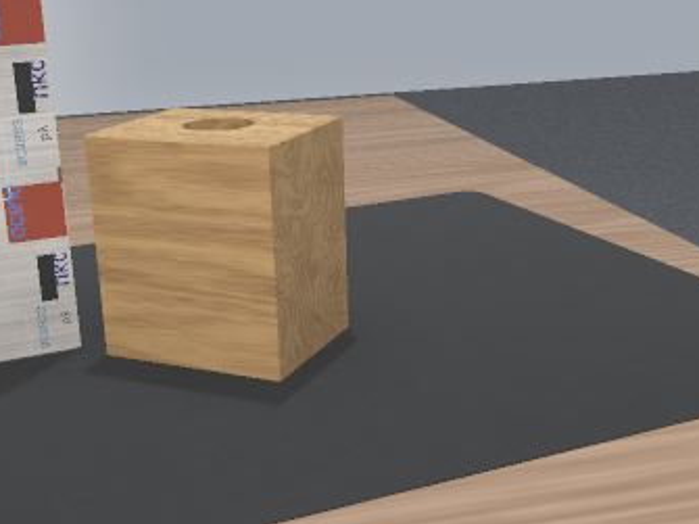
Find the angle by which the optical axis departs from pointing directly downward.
73 deg.
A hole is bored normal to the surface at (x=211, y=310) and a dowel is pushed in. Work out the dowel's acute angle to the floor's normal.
90 deg.
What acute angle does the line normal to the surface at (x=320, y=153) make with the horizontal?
0 deg.
